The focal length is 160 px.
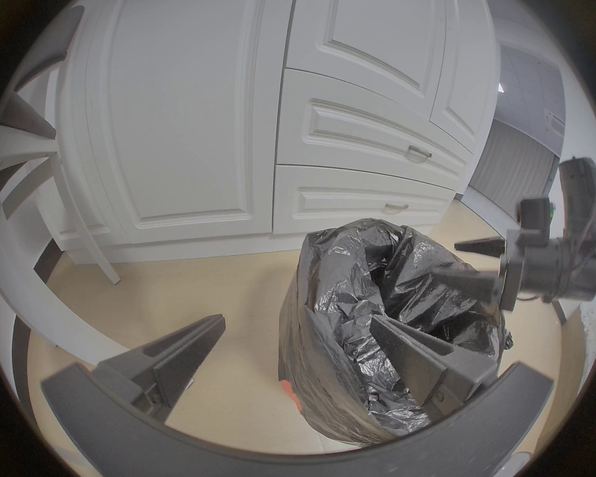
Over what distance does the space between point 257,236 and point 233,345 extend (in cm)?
26.9

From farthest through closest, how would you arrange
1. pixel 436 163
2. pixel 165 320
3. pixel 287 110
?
pixel 436 163
pixel 165 320
pixel 287 110

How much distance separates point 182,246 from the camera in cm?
38.3

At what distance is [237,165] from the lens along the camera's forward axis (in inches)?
11.32

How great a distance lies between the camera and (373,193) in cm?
41.5

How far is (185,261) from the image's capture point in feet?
1.34

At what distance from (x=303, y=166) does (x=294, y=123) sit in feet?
0.30

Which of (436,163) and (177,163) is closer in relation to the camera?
(177,163)

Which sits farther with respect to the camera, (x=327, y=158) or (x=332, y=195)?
(x=332, y=195)

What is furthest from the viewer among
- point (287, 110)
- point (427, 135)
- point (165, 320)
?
point (427, 135)

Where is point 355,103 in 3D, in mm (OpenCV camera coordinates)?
(116, -272, 253)

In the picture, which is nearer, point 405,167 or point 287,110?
point 287,110

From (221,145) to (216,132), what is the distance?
2.6 cm

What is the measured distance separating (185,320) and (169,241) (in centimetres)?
20.8

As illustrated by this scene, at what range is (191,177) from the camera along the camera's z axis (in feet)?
0.90

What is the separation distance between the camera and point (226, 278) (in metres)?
0.39

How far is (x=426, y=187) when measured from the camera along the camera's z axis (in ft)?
1.49

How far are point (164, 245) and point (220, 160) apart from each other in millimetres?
289

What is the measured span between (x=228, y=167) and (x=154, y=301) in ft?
1.22

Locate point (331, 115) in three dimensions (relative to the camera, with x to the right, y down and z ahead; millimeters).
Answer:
(66, -242, 263)

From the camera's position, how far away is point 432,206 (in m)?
0.53

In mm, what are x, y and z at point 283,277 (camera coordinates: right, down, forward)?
(-37, 102, 422)

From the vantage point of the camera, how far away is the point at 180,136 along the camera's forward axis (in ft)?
0.72
